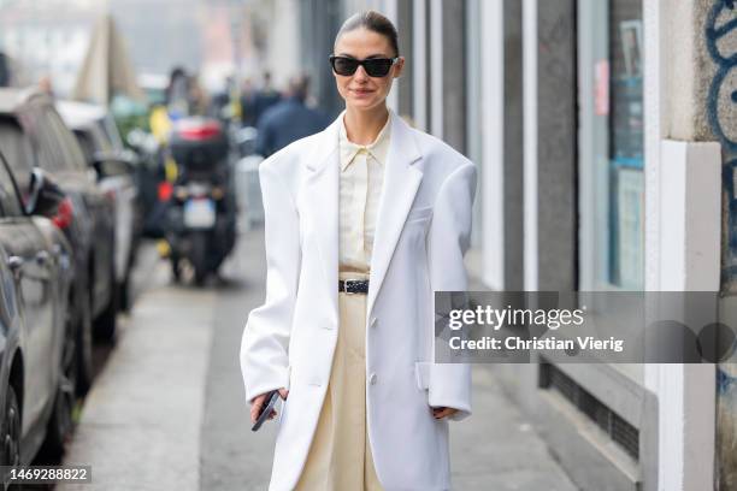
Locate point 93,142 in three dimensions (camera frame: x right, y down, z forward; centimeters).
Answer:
(-234, -88, 1245)

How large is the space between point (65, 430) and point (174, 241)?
641 centimetres

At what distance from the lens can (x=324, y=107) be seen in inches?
1031

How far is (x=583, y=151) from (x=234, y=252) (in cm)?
754

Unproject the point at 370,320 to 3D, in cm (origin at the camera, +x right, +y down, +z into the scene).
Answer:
(0, 20, 384)

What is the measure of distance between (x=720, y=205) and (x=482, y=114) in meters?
6.66

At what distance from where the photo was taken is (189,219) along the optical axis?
523 inches

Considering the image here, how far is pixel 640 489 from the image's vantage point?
18.3 feet

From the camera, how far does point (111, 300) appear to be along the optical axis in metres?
10.7

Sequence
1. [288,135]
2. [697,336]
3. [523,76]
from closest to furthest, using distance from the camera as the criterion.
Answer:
[697,336]
[523,76]
[288,135]

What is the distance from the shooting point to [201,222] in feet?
43.5

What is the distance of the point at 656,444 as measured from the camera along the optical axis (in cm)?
535

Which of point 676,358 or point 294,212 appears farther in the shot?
point 676,358

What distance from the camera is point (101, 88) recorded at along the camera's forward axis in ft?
59.7

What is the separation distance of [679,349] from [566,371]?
1849mm

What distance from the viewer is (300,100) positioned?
14414mm

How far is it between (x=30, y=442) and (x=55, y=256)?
1248mm

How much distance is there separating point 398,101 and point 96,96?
17.8ft

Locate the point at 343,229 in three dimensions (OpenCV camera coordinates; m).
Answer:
(-0.07, -0.04, 3.91)

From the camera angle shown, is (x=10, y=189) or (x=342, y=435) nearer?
(x=342, y=435)

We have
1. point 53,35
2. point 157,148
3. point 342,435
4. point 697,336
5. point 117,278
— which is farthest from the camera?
point 53,35

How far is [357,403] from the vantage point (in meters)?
3.88

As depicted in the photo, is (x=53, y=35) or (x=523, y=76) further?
(x=53, y=35)
